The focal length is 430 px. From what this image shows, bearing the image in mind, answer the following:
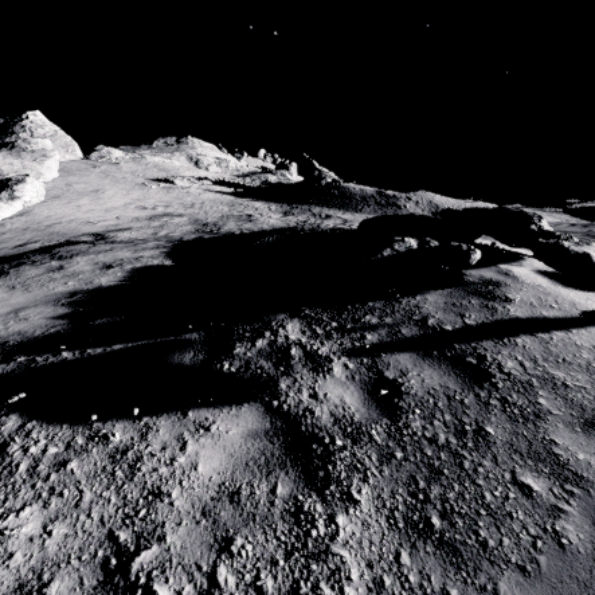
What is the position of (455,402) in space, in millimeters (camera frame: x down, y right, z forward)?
(1017, 1579, 4285)

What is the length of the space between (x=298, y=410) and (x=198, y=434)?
938 millimetres

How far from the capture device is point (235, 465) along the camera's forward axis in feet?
11.6

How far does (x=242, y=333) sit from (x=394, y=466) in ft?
7.98

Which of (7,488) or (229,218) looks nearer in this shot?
(7,488)

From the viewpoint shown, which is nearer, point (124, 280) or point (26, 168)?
point (124, 280)

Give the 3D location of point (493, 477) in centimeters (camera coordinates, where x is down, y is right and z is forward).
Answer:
(141, 156, 348)

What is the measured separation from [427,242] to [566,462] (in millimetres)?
4121

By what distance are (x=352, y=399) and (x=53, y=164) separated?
1597 inches

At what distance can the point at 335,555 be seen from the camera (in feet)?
9.69

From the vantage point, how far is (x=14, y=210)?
951 inches

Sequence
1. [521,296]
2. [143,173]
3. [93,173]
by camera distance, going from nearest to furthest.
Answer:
[521,296] → [93,173] → [143,173]

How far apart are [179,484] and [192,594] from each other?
2.57 ft

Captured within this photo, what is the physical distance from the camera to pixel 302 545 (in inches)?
118

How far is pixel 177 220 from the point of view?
25304mm

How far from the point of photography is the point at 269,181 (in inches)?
2051

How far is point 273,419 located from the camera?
4039mm

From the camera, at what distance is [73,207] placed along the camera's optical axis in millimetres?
26739

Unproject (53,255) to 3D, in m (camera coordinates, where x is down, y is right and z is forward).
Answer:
(-1.11, -6.10, 11.13)

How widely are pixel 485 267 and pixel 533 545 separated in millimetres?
5407

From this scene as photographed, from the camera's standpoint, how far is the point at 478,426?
156 inches

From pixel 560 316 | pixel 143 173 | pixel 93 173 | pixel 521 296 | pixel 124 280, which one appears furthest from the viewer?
pixel 143 173
